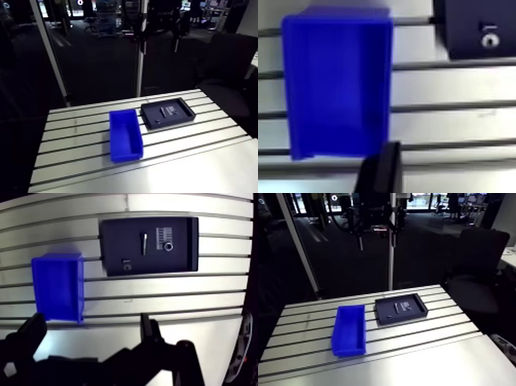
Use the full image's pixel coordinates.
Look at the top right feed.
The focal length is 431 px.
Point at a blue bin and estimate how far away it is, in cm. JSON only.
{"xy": [336, 82], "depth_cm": 46.7}
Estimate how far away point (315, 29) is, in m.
0.443
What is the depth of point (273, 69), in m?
0.463
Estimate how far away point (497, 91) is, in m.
0.480
